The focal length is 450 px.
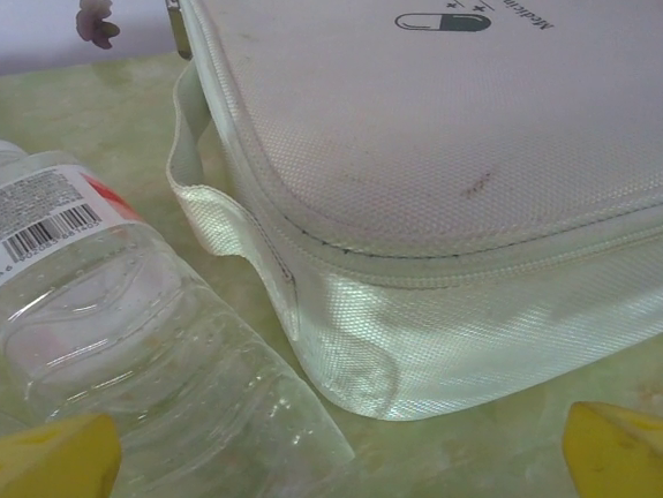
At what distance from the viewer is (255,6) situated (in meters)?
0.202

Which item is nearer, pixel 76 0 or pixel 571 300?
pixel 571 300

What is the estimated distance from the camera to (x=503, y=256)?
10.5 centimetres

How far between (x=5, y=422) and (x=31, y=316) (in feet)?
0.203

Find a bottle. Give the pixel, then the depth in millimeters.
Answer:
(111,306), 137 millimeters

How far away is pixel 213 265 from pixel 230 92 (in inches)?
3.72

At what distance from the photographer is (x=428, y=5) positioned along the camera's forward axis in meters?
0.207

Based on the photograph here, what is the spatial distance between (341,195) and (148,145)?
221 millimetres

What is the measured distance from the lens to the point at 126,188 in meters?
0.258

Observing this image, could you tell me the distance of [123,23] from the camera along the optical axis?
1.240ft

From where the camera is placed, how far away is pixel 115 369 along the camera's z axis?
134 mm

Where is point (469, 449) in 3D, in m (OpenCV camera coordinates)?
(0.049, 0.071, 0.157)

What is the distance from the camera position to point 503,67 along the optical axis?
0.526 feet

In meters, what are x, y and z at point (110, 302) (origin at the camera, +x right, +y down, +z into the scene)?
(-0.068, 0.017, 0.137)

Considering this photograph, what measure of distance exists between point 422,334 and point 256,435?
0.258 feet

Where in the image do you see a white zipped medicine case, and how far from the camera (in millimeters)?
[456, 138], 126 millimeters

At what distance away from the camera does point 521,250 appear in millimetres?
106

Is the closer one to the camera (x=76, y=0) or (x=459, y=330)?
(x=459, y=330)

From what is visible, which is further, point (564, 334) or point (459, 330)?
point (564, 334)
